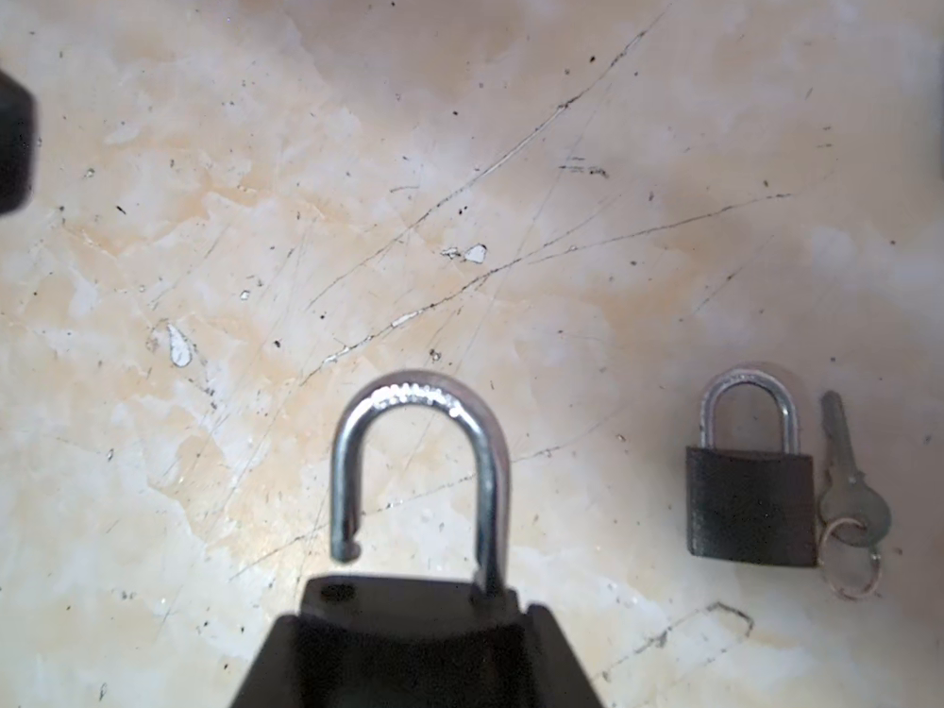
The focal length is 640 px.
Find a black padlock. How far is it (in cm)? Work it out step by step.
Position in the image: (411, 647)
Edges: (305, 593), (514, 593)
Span in pixels = 514 - 305 = 209 px
Real span ≈ 3.0 cm
Distance = focal length * real span / span in pixels = 640 * 3.0 / 209 = 9.2 cm
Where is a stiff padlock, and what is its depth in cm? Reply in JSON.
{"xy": [750, 493], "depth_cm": 17.7}
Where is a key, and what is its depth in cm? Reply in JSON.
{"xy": [851, 501], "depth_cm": 17.8}
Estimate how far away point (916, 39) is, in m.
0.19
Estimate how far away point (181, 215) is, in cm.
25.3
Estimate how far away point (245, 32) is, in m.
0.26
